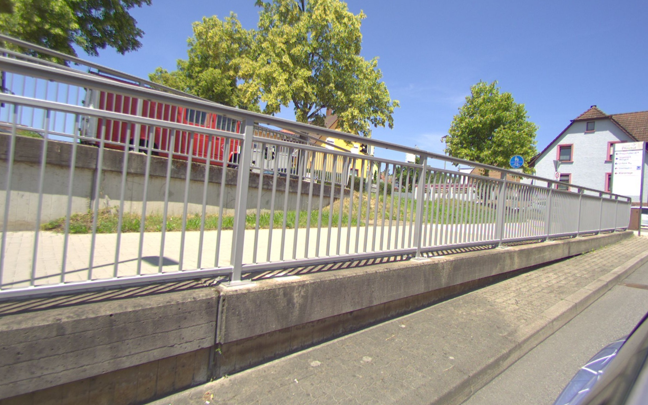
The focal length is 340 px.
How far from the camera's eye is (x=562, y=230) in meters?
7.93

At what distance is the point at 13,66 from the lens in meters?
1.71

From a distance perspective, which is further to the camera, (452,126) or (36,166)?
(452,126)

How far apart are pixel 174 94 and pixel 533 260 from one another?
652 centimetres

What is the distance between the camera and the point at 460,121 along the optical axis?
23.0 m

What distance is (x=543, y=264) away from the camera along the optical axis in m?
7.03

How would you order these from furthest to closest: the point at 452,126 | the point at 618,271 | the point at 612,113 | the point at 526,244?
the point at 612,113 → the point at 452,126 → the point at 618,271 → the point at 526,244

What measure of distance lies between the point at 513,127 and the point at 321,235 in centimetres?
2070

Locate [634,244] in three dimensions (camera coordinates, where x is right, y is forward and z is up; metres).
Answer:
(9.77, 11.01, -1.26)

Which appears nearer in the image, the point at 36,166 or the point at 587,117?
the point at 36,166

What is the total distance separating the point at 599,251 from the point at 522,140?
43.4 feet

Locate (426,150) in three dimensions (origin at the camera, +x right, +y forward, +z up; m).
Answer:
(1.25, 4.19, 0.60)

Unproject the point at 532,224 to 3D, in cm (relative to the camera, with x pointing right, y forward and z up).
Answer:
(402, 670, -42)

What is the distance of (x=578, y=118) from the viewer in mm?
33493

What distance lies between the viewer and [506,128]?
794 inches

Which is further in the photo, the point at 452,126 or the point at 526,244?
the point at 452,126

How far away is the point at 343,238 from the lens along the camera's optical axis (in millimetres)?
6052

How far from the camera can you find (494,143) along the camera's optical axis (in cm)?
2168

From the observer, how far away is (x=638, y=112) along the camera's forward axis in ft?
111

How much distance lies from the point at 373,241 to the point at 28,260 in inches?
178

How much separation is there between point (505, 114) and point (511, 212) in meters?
17.4

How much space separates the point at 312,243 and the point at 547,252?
4.79 m

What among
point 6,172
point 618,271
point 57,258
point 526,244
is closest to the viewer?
point 57,258
